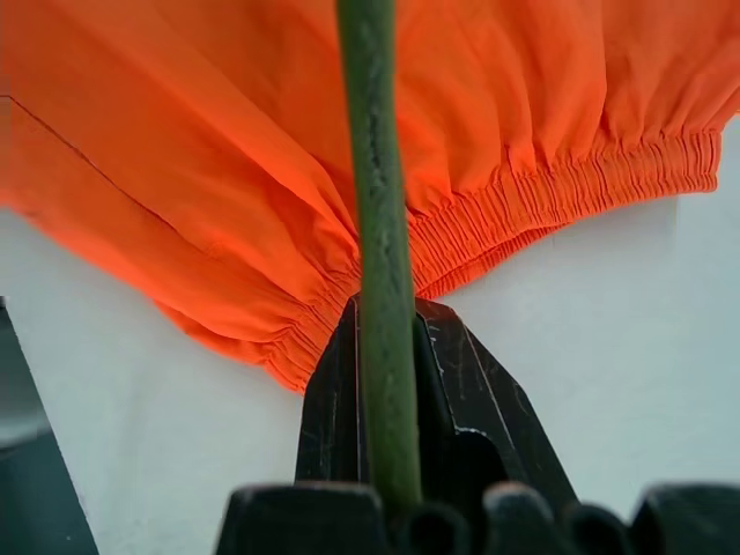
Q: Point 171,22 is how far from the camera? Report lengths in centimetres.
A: 18.9 centimetres
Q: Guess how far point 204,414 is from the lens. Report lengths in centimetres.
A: 19.4 centimetres
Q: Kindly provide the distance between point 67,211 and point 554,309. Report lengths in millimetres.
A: 216 millimetres
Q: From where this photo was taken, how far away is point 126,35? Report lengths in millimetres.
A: 180 millimetres
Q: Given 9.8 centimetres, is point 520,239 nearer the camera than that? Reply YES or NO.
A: NO
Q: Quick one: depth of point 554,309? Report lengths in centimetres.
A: 22.1 centimetres
